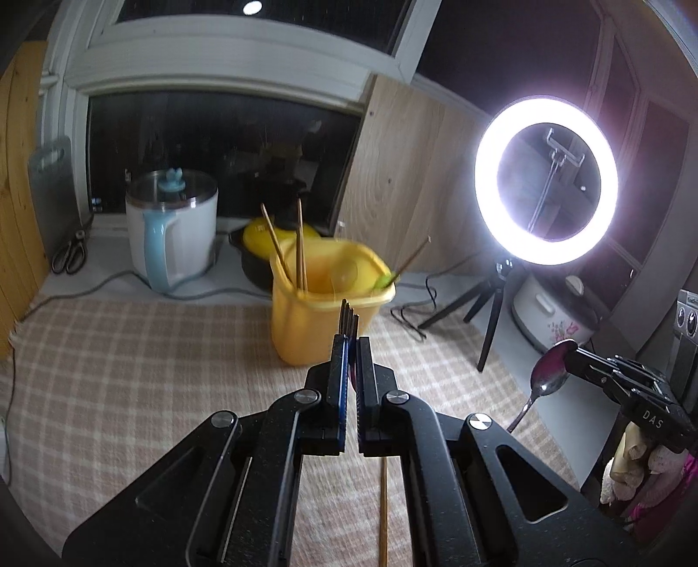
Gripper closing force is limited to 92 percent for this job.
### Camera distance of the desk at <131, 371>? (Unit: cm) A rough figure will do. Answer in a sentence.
The depth is 24 centimetres.

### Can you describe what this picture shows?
A black gripper reaches over a table with a checked cloth, with a yellow container of utensils, a lit ring light, a white pot with a blue handle, and a second gripper holding a spoon.

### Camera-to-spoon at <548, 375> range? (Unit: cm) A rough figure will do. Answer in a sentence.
I'd say 16 centimetres.

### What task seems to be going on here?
It looks like grippers are being used to sort utensils, perhaps into a container.

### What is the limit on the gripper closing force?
92 percent

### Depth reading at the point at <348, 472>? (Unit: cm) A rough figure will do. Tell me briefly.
Approximately 25 centimetres.

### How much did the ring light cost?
I can't tell its price from the photo.

